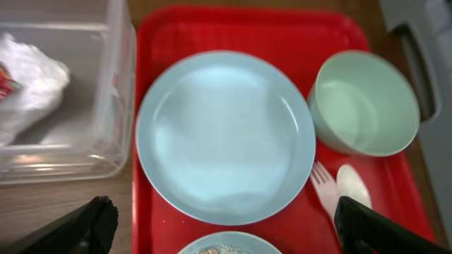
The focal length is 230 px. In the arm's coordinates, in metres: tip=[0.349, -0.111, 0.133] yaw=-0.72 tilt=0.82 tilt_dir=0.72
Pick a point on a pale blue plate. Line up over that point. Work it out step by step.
Pale blue plate: at (226, 134)
Going straight down, the gripper lands at: (206, 210)
Gap right in the picture ≈ 0.020 m
Gap up in the picture ≈ 0.079 m
Picture right, in the arm's axes = (cos(yaw), sin(yaw)) = (cos(-0.72), sin(-0.72)) = (0.752, -0.659)
Picture up, in the arm's axes = (-sin(yaw), cos(yaw)) = (0.659, 0.752)
Move = gap right * picture right + gap up * picture up = 0.020 * (0.752, -0.659) + 0.079 * (0.659, 0.752) = (0.067, 0.046) m
New position = tip + move = (0.349, -0.111) + (0.067, 0.046) = (0.416, -0.065) m
Distance to move = sqrt(0.067^2 + 0.046^2) = 0.081 m
Already lined up (within 0.02 m)? 0.081 >= 0.02, so no
